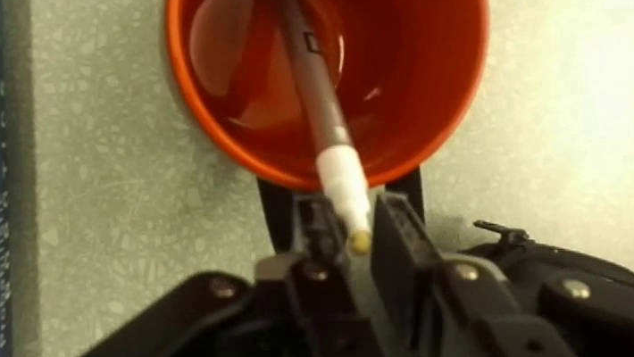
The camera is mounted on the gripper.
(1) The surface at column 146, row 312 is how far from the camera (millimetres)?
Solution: 112 mm
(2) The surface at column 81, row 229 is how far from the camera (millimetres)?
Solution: 240 mm
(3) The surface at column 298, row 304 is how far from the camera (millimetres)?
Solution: 117 mm
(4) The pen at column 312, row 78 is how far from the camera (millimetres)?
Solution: 188 mm
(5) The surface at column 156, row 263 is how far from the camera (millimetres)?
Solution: 250 mm
